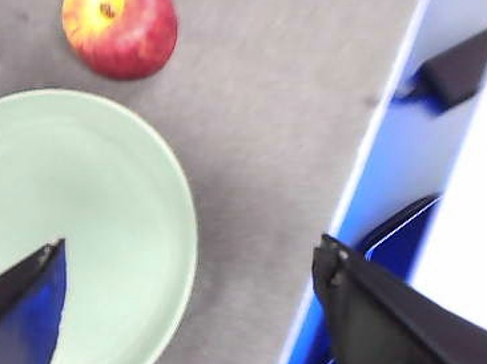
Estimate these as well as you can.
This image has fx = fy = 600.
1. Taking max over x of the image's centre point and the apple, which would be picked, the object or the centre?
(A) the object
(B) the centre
(B)
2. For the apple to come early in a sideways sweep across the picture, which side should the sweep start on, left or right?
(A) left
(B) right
(A)
